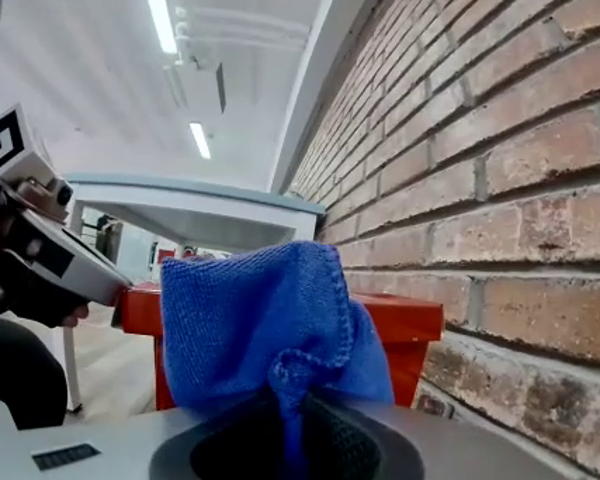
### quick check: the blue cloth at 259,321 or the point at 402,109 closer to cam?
blue cloth at 259,321

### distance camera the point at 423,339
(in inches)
4.6

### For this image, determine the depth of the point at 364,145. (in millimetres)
453

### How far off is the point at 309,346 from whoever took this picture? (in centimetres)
8.7

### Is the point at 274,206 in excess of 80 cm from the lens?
no

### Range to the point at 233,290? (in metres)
0.086

